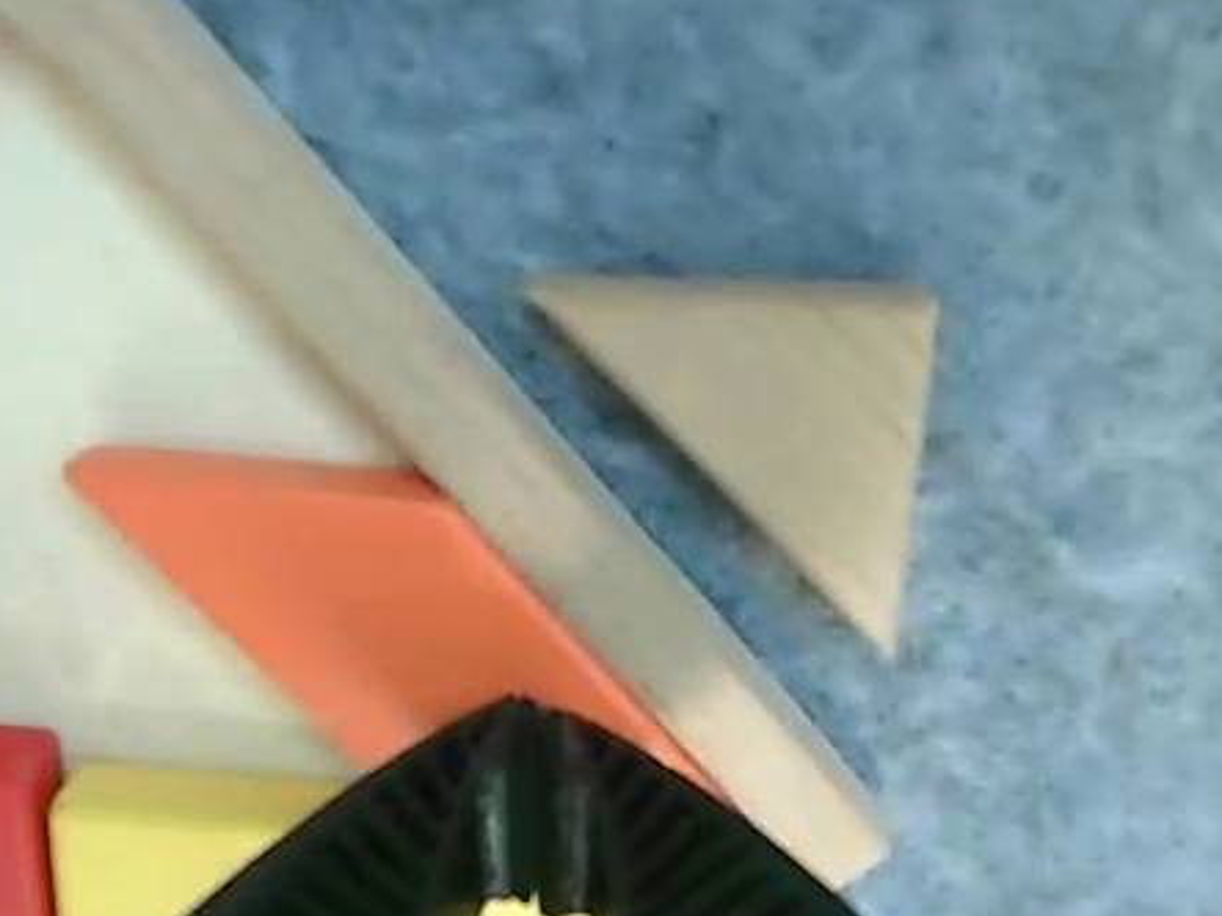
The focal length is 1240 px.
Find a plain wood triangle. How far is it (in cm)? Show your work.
Position in the image: (770, 406)
Edges: (705, 474), (893, 287)
Span in pixels = √((893 - 705)² + (474 - 287)²) = 265 px
Real span ≈ 2.2 cm
Depth = focal length × real span / span in pixels = 1240 × 2.2 / 265 = 10.3 cm
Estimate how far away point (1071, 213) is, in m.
0.108
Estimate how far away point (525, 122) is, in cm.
10.6
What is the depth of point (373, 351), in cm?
10.6
